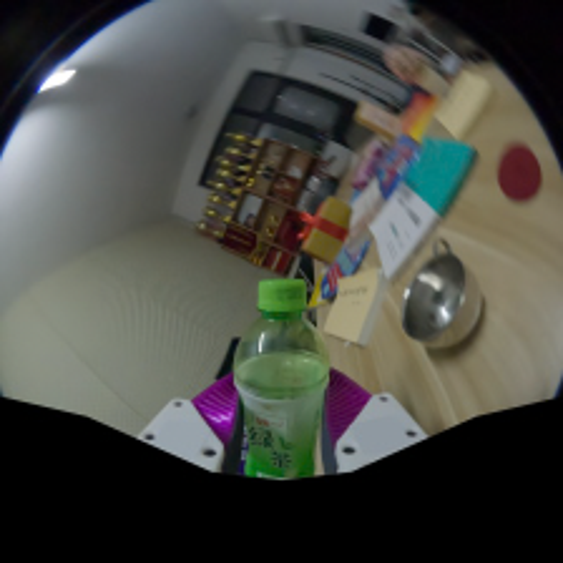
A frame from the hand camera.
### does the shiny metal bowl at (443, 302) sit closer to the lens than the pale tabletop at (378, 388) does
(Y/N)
Y

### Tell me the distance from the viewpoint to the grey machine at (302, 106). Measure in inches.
It's roughly 96.0 inches from the lens.

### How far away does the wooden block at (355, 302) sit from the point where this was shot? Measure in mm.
412 millimetres.

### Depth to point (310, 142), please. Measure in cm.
Roughly 266.8 centimetres.

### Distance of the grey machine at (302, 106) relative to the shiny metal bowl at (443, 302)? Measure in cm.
That's roughly 342.8 centimetres.

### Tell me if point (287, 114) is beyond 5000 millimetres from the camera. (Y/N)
N

